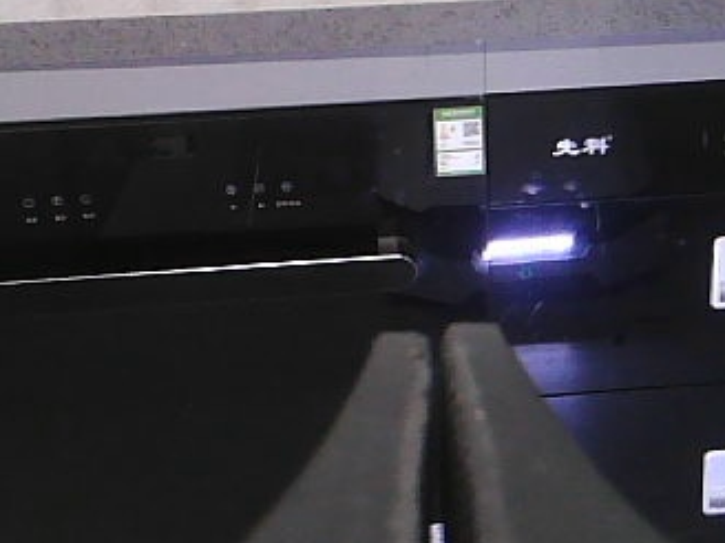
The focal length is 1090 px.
Question: Please verify whether the lens is less than 500 mm from the spot at pixel (379,23).
(A) No (B) Yes
Answer: A

Question: Please give distance of the spot at pixel (1,217) from the spot at pixel (253,221).
(A) 871 mm (B) 219 mm (C) 437 mm (D) 1739 mm
Answer: B

Question: Depth to the spot at pixel (379,210), please.
(A) 1002 mm (B) 2052 mm
Answer: A

Question: From this vantage point, how far off is the spot at pixel (536,371)?
(A) 1083 mm (B) 618 mm
Answer: A

Question: From where this photo was taken, how far away is the spot at pixel (482,155)?
(A) 679 mm (B) 980 mm (C) 1413 mm
Answer: B

